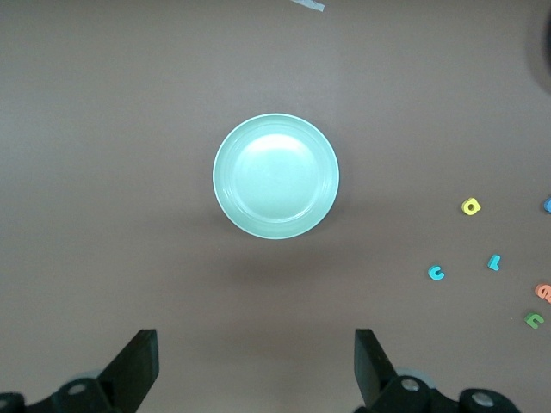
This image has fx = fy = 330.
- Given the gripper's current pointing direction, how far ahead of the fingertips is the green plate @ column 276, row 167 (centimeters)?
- 38.4 centimeters from the fingertips.
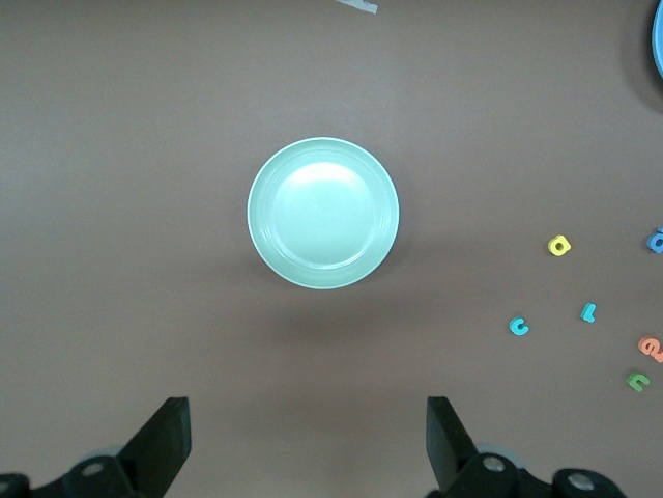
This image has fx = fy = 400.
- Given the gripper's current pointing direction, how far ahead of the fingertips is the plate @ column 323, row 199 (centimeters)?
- 38.3 centimeters from the fingertips.
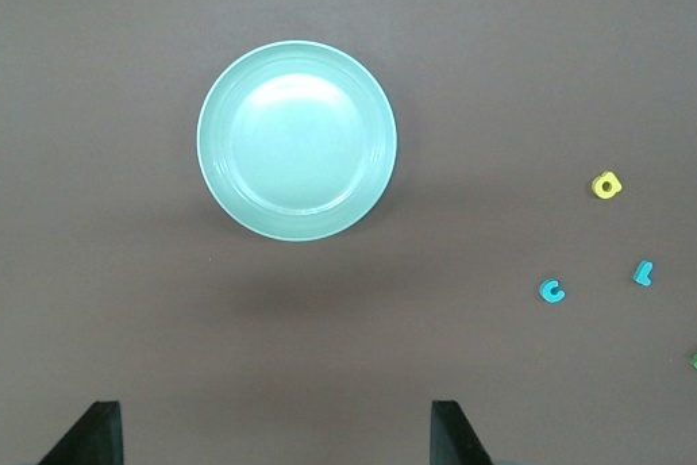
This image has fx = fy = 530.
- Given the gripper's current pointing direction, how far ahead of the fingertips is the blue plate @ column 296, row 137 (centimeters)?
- 38.1 centimeters from the fingertips.
